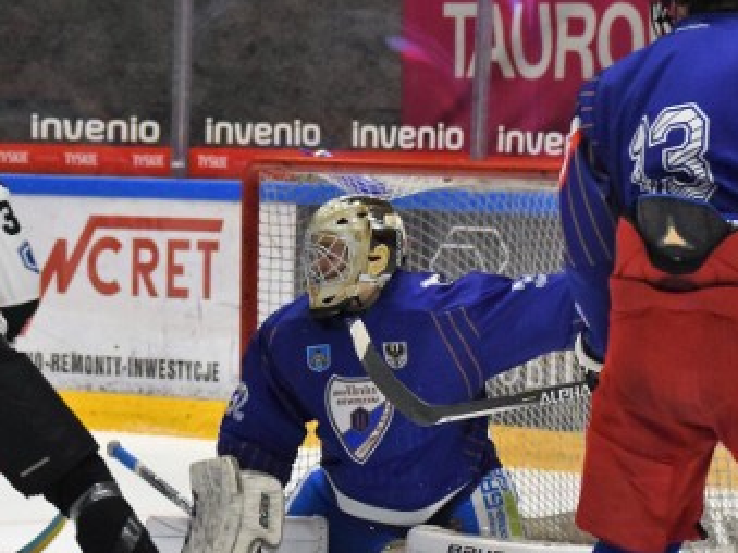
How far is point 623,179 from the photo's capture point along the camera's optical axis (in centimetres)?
635

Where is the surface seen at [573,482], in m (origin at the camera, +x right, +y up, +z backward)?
(0.38, -0.38, -9.92)

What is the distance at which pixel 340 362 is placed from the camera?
908 centimetres

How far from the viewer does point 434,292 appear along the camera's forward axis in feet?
29.7

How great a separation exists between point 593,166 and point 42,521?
5694 mm

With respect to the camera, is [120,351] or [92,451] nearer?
[92,451]

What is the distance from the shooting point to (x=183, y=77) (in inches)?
638

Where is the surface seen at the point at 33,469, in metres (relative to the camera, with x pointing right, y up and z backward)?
(-0.50, -0.29, -7.99)

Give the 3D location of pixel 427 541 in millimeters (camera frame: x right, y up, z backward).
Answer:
(99, -447, -9012)

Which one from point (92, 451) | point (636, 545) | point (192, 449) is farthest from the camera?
point (192, 449)

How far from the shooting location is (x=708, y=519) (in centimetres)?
973

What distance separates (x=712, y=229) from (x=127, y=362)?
9612 mm

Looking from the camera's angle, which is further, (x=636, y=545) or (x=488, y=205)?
(x=488, y=205)

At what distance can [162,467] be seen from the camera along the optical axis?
45.5 feet

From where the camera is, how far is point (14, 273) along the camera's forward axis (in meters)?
8.50

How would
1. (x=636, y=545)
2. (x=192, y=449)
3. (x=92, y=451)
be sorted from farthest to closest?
1. (x=192, y=449)
2. (x=92, y=451)
3. (x=636, y=545)

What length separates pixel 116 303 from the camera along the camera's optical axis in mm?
15643

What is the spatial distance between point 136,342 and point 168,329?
0.58 ft

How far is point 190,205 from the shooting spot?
1535cm

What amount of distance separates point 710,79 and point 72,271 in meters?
9.83

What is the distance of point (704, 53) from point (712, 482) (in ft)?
12.1

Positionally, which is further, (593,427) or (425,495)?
(425,495)

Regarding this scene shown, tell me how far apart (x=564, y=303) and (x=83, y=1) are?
921 cm
